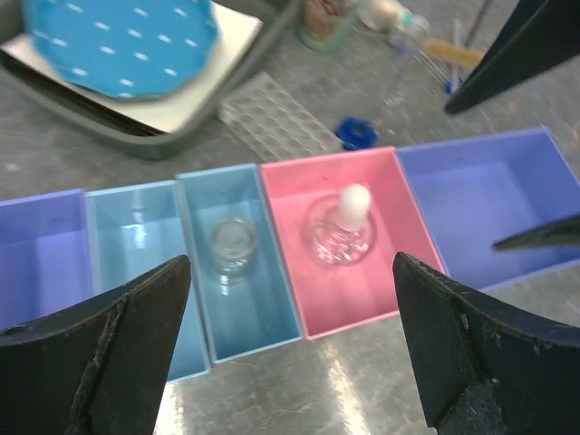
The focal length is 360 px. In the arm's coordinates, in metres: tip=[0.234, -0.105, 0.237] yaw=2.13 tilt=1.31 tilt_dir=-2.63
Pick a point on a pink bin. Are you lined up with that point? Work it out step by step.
Pink bin: at (337, 298)
Where the gripper would land if lowered straight down: (251, 329)
Offset right in the image ≈ 0.091 m
Offset up in the image ≈ 0.034 m
Image right, in the arm's axes = (cos(yaw), sin(yaw)) = (cos(2.13), sin(2.13)) = (-0.531, 0.848)
Image up, in the arm's axes = (-sin(yaw), cos(yaw)) = (-0.848, -0.531)
Move = offset right * image right + offset up * image up = 0.091 * (-0.531, 0.848) + 0.034 * (-0.848, -0.531) = (-0.077, 0.059) m
New position = tip + move = (0.234, -0.105) + (-0.077, 0.059) = (0.157, -0.046) m
Length of the move = sqrt((-0.077)^2 + 0.059^2) = 0.097 m
Lined up (within 0.02 m)? 0.097 >= 0.02, so no
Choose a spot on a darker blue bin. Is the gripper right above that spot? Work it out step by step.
Darker blue bin: at (484, 189)
Where the gripper would land if lowered straight down: (251, 329)
Offset right in the image ≈ 0.303 m
Offset up in the image ≈ 0.187 m
Image right, in the arm's axes = (cos(yaw), sin(yaw)) = (cos(2.13), sin(2.13)) = (-0.531, 0.848)
Image up, in the arm's axes = (-sin(yaw), cos(yaw)) = (-0.848, -0.531)
Move = offset right * image right + offset up * image up = 0.303 * (-0.531, 0.848) + 0.187 * (-0.848, -0.531) = (-0.319, 0.158) m
New position = tip + move = (0.234, -0.105) + (-0.319, 0.158) = (-0.085, 0.053) m
Length of the move = sqrt((-0.319)^2 + 0.158^2) = 0.356 m
Lined up (within 0.02 m)? 0.356 >= 0.02, so no
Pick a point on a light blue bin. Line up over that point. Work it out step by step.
Light blue bin: at (250, 317)
Where the gripper would land if lowered straight down: (251, 329)
Offset right in the image ≈ -0.001 m
Offset up in the image ≈ 0.012 m
Image right, in the arm's axes = (cos(yaw), sin(yaw)) = (cos(2.13), sin(2.13)) = (-0.531, 0.848)
Image up, in the arm's axes = (-sin(yaw), cos(yaw)) = (-0.848, -0.531)
Move = offset right * image right + offset up * image up = -0.001 * (-0.531, 0.848) + 0.012 * (-0.848, -0.531) = (-0.010, -0.007) m
New position = tip + move = (0.234, -0.105) + (-0.010, -0.007) = (0.224, -0.112) m
Length of the move = sqrt((-0.010)^2 + (-0.007)^2) = 0.012 m
Already lined up (within 0.02 m)? 0.012 < 0.02, so yes
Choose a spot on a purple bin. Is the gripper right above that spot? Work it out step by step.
Purple bin: at (45, 257)
Where the gripper would land if lowered straight down: (251, 329)
Offset right in the image ≈ -0.203 m
Offset up in the image ≈ 0.062 m
Image right, in the arm's axes = (cos(yaw), sin(yaw)) = (cos(2.13), sin(2.13)) = (-0.531, 0.848)
Image up, in the arm's axes = (-sin(yaw), cos(yaw)) = (-0.848, -0.531)
Move = offset right * image right + offset up * image up = -0.203 * (-0.531, 0.848) + 0.062 * (-0.848, -0.531) = (0.055, -0.205) m
New position = tip + move = (0.234, -0.105) + (0.055, -0.205) = (0.289, -0.310) m
Length of the move = sqrt(0.055^2 + (-0.205)^2) = 0.212 m
Lined up (within 0.02 m)? 0.212 >= 0.02, so no
